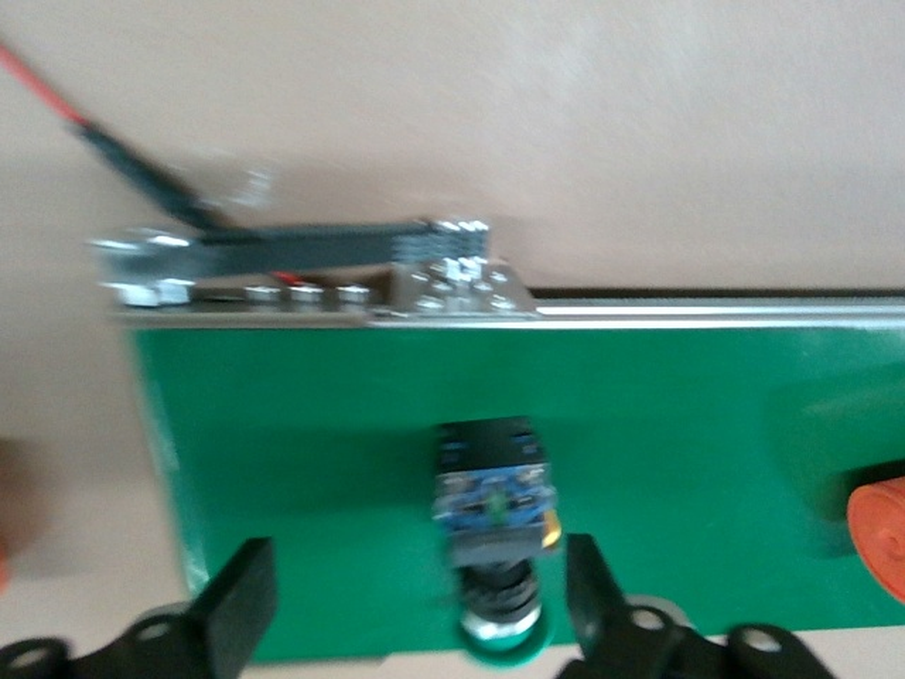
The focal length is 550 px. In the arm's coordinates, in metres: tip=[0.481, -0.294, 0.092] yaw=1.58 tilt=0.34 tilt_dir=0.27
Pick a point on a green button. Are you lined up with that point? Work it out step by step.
Green button: pixel (488, 495)
Going straight down, the gripper lands at: (418, 476)
Gap right in the picture ≈ 0.022 m
Gap up in the picture ≈ 0.006 m, after correcting for the viewing angle (in raw pixels, the point is below the landing spot)
Picture right, in the arm's axes = (cos(yaw), sin(yaw)) = (cos(1.58), sin(1.58)) = (-0.009, 1.000)
Picture up, in the arm's axes = (-sin(yaw), cos(yaw)) = (-1.000, -0.009)
Move = gap right × picture right + gap up × picture up = 0.022 × (-0.009, 1.000) + 0.006 × (-1.000, -0.009) = (-0.006, 0.022) m
Target = tip + move = (0.481, -0.294) + (-0.006, 0.022) = (0.475, -0.272) m
Distance to move = √((-0.006)² + 0.022²) = 0.023 m
Lined up (within 0.02 m)? 0.023 ≥ 0.02, so no
